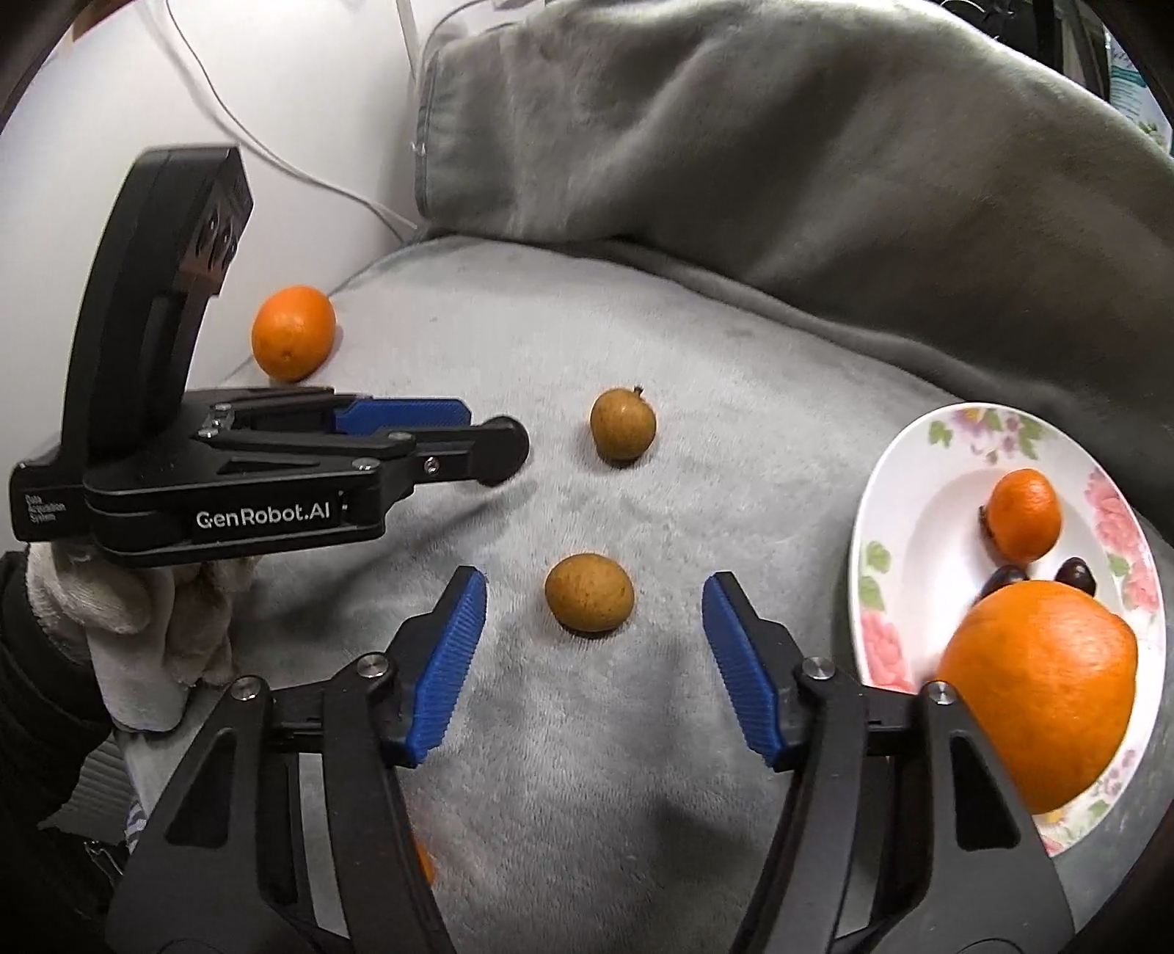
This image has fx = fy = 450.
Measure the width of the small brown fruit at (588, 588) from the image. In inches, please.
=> About 1.0 in.
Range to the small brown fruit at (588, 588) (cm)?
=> About 13.0 cm.
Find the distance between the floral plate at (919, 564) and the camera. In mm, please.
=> About 123 mm.
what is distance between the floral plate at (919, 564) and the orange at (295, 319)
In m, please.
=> About 0.353 m.
